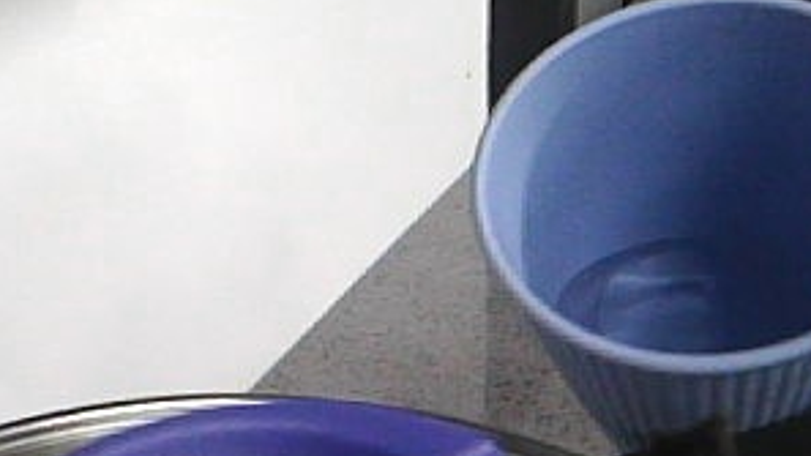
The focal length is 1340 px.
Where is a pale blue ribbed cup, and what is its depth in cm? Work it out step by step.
Position in the image: (714, 176)
Edges: (652, 3), (788, 413)
Size in pixels = √((788 - 652)² + (413 - 3)²) = 432 px
Actual size ≈ 8.5 cm
Depth = focal length × actual size / size in pixels = 1340 × 8.5 / 432 = 26.4 cm
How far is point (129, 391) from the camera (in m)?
0.559
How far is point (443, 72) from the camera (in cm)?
80.2
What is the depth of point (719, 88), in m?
0.281
